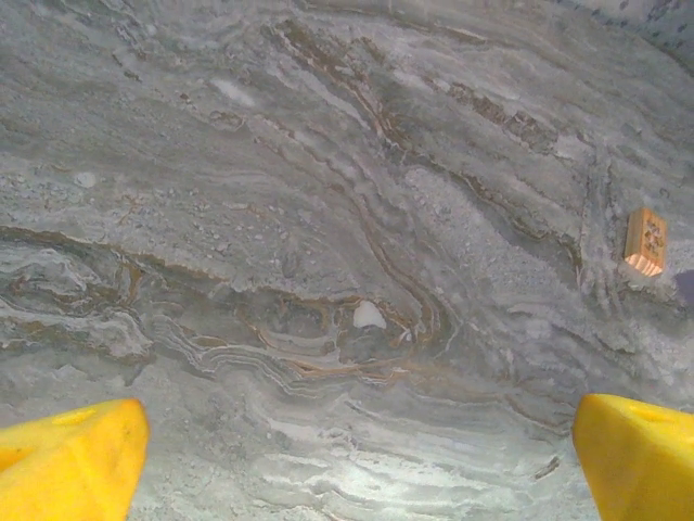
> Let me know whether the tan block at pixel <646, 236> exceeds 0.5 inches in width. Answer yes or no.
yes
